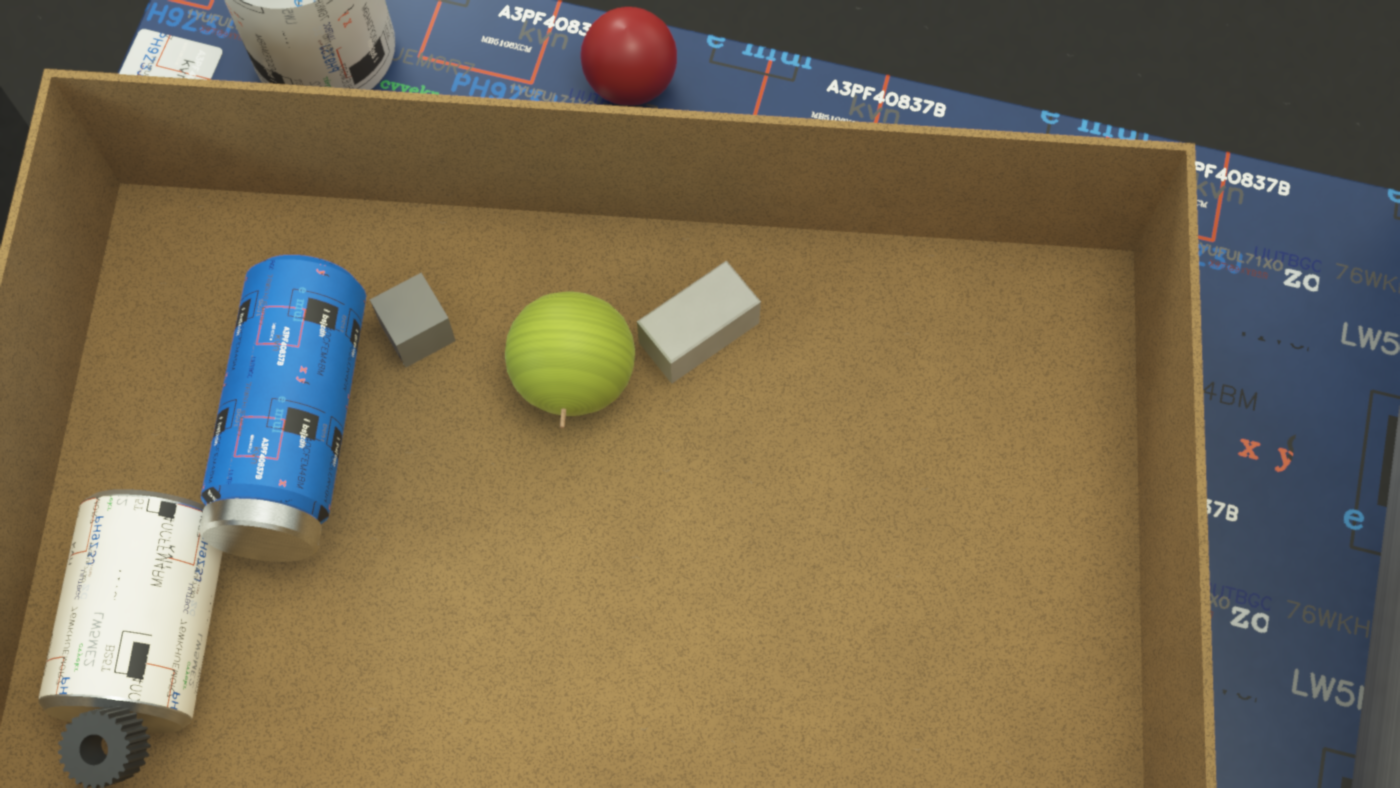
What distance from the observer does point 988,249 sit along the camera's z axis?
39.67 inches

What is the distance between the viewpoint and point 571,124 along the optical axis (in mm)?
920

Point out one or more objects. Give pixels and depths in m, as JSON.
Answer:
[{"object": "can", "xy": [133, 610], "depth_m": 0.856}, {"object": "jar", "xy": [282, 409], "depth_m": 0.878}]

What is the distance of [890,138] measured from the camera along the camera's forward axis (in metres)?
0.909

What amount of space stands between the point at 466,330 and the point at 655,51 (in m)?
0.193

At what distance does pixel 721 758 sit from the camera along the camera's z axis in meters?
0.901

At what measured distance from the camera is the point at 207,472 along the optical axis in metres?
0.879

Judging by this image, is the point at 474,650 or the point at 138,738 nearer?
the point at 138,738

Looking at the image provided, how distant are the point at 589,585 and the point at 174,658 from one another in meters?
0.215

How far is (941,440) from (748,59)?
26.7cm

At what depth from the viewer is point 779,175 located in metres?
0.955

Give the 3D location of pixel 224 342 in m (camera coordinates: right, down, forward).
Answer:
(-0.268, -0.029, 0.986)

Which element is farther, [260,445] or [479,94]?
[479,94]

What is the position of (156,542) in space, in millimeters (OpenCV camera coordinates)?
(-270, 74, 870)

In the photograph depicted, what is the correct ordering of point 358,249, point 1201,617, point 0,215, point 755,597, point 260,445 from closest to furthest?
point 1201,617
point 260,445
point 755,597
point 358,249
point 0,215

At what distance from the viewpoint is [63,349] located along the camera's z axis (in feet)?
3.135

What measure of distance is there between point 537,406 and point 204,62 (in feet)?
1.043

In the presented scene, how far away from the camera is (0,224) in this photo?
1482 millimetres
